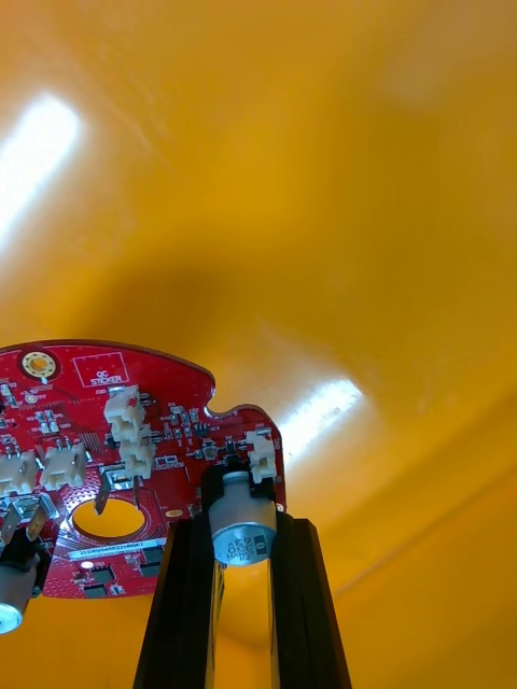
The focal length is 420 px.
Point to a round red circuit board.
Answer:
(130, 451)

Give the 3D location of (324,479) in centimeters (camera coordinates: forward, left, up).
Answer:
(17.9, -3.2, -6.2)

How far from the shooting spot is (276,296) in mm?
141

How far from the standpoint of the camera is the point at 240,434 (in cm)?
10.2

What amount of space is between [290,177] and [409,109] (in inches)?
1.54

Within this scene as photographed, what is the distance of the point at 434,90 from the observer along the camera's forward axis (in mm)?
120

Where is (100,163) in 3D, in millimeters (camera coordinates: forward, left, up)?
(118, 41, 48)

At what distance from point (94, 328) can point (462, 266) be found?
126 millimetres

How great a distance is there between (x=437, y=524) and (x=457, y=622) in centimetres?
3.8

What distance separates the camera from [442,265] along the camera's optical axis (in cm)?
14.3

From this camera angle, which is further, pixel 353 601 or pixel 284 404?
pixel 353 601

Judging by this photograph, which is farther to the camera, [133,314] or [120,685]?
[120,685]

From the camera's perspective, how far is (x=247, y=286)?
0.139 meters

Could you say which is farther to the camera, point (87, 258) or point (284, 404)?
point (284, 404)

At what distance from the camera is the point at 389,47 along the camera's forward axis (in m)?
0.114

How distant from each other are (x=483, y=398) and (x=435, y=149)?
100 mm

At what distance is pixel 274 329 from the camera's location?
5.76 inches

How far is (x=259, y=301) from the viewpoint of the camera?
0.141 metres
